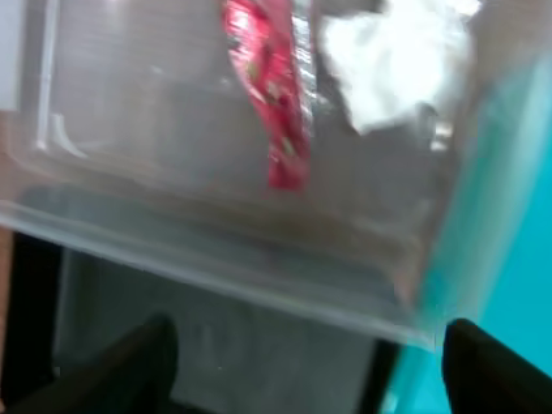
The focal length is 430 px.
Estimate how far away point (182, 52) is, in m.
0.29
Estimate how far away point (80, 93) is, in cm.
30.5
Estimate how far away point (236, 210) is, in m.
0.30
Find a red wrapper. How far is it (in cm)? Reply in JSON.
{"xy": [272, 80], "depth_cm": 25.3}
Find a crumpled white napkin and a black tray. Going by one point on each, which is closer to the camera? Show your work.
Crumpled white napkin: at (401, 60), depth ~ 23.1 cm
Black tray: at (219, 340), depth ~ 31.5 cm
Depths: 23.1 < 31.5
Answer: crumpled white napkin
